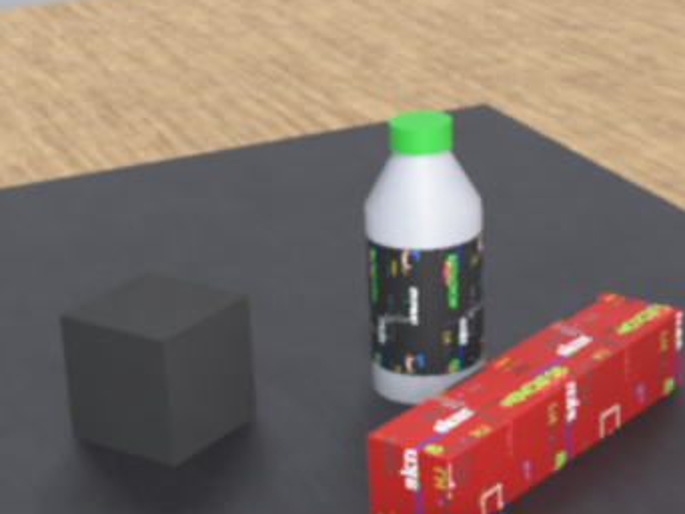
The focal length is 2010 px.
Which of the surface at x=573, y=275 and the bottle at x=423, y=265 is at the greater distance from the camera? Reply in plain English.
Answer:
Between the surface at x=573, y=275 and the bottle at x=423, y=265, the one lying at greater depth is the surface at x=573, y=275.
Depth of the cube at x=159, y=367 from the viewer in inches? A rough figure will do. Reply in plain English.
Answer:
Seen from the camera, the cube at x=159, y=367 lies at a depth of 36 inches.
I need the actual distance from the cube at x=159, y=367 to the bottle at x=423, y=265, not the on-screen one. [inches] A rough figure will do. Reply in plain English.
Answer:
As the crow flies, the cube at x=159, y=367 to the bottle at x=423, y=265 is 5 inches.
What is the depth value of the surface at x=355, y=267 in inches? A rough figure will do. Reply in plain English.
Answer:
As far as I can tell, the surface at x=355, y=267 is 46 inches from the camera.
